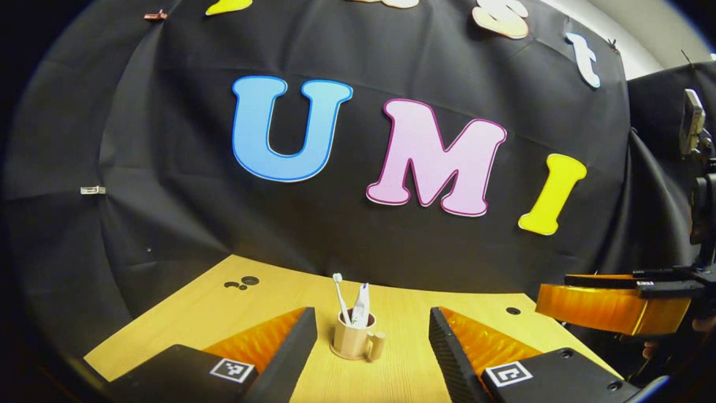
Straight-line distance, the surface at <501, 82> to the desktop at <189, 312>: 1.078 metres.
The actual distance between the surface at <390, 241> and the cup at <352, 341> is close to 0.365 metres.
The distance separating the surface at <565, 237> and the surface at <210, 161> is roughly 1.225 metres.
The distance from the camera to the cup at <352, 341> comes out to 0.424 metres.
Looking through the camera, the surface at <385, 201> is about 0.679 metres away.
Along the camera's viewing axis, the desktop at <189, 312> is 0.441 metres out.
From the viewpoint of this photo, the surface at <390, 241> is 0.723 metres away.
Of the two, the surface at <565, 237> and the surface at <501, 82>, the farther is the surface at <565, 237>.
